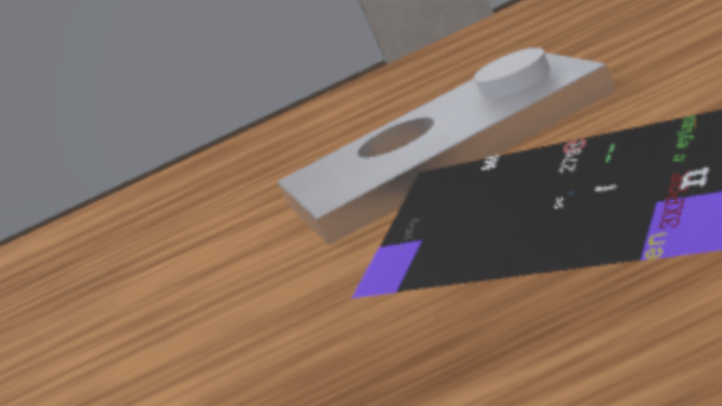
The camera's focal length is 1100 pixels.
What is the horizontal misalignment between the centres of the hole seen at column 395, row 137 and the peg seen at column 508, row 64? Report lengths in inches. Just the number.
2.1

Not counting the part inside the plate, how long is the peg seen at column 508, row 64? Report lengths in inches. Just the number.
0.3

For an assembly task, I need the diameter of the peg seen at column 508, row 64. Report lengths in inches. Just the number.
1.2

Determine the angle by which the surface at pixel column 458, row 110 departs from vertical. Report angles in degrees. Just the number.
90

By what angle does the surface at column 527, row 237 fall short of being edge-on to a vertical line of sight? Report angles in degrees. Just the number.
79

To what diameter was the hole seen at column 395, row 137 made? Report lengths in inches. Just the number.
1.3

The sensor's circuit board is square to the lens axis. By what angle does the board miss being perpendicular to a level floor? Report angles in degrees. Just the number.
18

